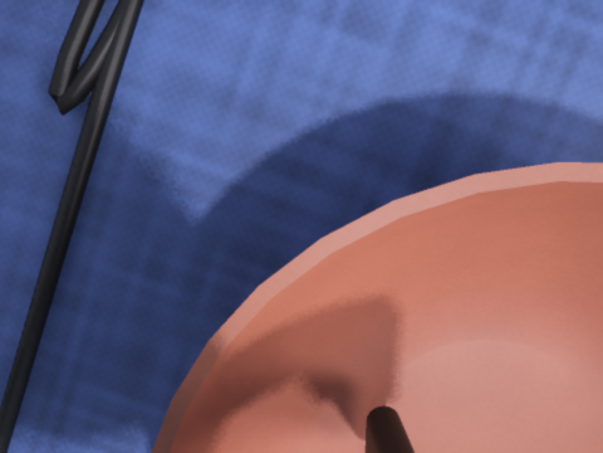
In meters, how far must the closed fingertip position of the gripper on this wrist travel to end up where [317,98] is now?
0.088

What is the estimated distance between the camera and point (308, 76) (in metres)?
0.125

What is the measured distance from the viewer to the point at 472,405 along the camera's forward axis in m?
0.137

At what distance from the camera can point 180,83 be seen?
0.125m

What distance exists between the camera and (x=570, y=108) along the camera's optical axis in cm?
12.7

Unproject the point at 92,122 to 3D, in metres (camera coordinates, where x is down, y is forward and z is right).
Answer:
(-0.023, 0.122, -0.047)

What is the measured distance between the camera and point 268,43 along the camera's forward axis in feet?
0.407

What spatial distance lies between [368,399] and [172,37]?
3.84 inches

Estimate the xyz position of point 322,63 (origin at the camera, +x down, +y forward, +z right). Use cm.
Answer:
(-3.7, 12.5, 0.5)

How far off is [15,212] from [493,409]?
0.413ft

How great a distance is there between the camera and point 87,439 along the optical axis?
0.468 ft

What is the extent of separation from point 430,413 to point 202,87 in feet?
0.313

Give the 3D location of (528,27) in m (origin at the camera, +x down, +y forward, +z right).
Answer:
(-0.044, 0.124, 0.050)

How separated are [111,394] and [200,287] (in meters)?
0.038

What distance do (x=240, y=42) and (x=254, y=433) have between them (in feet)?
0.291

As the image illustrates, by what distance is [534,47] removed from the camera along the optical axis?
125mm

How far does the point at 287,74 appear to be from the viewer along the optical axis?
12.5 cm

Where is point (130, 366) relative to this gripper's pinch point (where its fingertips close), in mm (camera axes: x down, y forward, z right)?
(-13, 11, -7)

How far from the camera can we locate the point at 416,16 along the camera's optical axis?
123 mm
